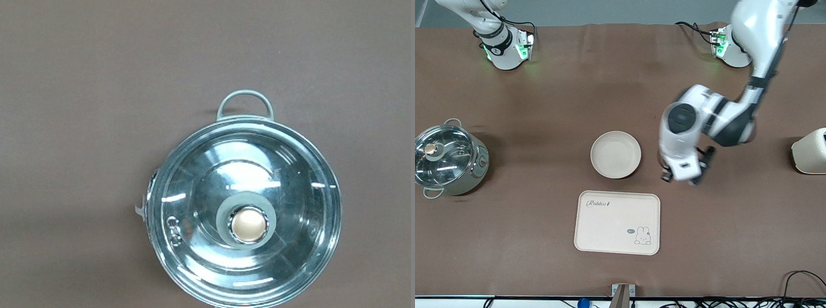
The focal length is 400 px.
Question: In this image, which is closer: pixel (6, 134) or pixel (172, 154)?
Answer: pixel (172, 154)

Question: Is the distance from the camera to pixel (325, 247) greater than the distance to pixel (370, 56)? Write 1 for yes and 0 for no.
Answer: 0

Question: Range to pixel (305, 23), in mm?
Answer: 616

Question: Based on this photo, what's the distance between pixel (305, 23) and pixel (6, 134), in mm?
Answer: 488

